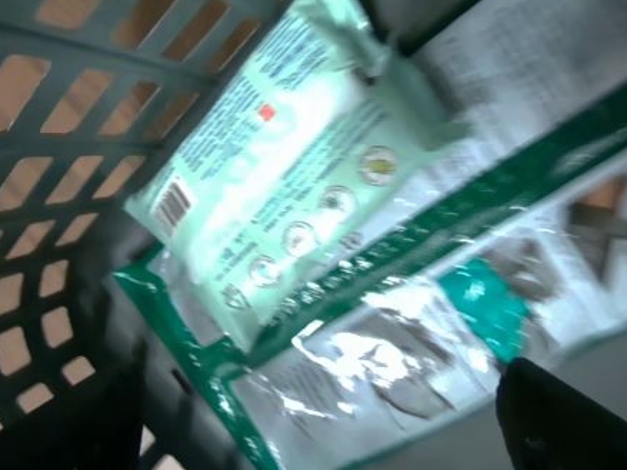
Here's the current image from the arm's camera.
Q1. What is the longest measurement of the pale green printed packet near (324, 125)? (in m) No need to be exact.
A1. It measures roughly 0.12 m.

